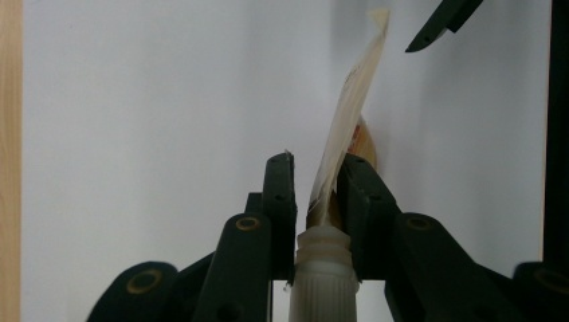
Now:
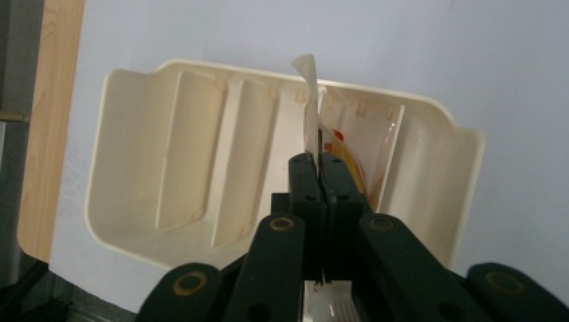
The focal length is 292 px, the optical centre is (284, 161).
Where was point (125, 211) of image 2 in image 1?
out of view
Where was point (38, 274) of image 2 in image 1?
out of view
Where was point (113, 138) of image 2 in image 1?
out of view
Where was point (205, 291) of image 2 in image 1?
on the gripper
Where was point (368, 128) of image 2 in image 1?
out of view
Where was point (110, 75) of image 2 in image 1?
out of view
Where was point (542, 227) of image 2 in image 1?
out of view
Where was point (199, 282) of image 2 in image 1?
on the gripper
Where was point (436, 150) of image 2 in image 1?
out of view
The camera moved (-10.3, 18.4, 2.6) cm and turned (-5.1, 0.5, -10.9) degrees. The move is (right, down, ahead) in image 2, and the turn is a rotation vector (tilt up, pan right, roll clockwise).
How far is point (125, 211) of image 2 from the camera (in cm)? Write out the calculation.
Same point in image 1: out of view, so can't triangulate
Depth by eye ≈ 22.9 cm
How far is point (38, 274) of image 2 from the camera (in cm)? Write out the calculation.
Same point in image 1: out of view, so can't triangulate
Depth by eye ≈ 104.5 cm
